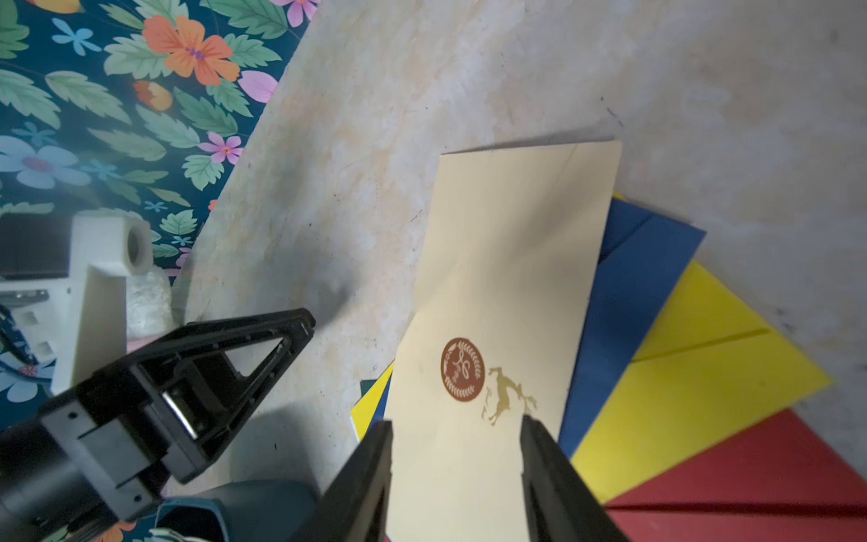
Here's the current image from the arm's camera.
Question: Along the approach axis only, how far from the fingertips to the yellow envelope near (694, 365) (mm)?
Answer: 21 mm

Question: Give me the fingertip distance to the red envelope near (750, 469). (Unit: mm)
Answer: 99 mm

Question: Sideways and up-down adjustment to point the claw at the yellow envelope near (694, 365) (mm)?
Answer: 89 mm to the right; 9 mm up

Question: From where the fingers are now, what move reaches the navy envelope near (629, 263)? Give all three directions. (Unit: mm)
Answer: 75 mm to the right; 32 mm up; 50 mm forward

